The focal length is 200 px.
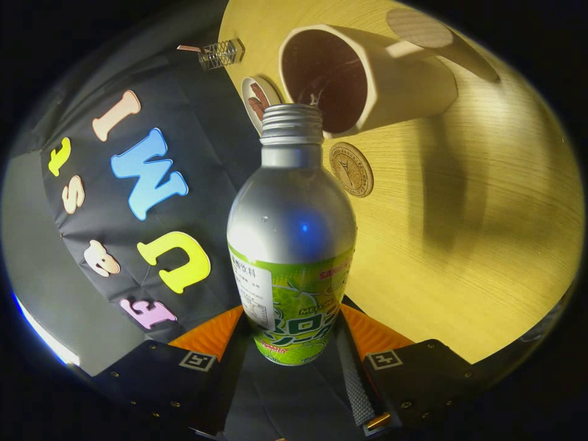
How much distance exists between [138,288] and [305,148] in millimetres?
1057

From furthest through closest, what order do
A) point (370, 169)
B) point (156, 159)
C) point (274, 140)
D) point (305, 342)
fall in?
point (156, 159) > point (370, 169) > point (305, 342) > point (274, 140)

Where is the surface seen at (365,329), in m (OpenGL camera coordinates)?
(0.043, -0.074, -0.097)

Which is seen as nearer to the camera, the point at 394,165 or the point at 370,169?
the point at 394,165

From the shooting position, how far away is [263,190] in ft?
0.26

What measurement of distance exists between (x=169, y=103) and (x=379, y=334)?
0.92 m

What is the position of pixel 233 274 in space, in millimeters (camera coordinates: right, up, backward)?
(-256, -259, -786)

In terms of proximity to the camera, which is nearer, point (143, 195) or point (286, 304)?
point (286, 304)

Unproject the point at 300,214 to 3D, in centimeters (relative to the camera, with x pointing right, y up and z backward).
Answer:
(0.2, 0.2, -7.4)

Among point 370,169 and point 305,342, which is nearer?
point 305,342

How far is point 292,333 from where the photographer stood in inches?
3.85

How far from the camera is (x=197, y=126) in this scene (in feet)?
2.00

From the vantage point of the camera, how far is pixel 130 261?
2.181ft

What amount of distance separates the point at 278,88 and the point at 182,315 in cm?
108.1

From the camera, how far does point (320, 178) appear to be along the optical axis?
0.08 meters

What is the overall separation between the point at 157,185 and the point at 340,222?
790 mm

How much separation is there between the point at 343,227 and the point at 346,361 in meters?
0.08

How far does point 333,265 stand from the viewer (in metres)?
0.08

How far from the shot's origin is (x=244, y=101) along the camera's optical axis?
1.368 feet

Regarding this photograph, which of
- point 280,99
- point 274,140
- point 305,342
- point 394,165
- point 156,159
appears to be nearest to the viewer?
point 274,140

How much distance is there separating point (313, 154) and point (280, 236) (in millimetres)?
42

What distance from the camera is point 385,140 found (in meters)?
0.19

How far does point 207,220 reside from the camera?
2.338 feet
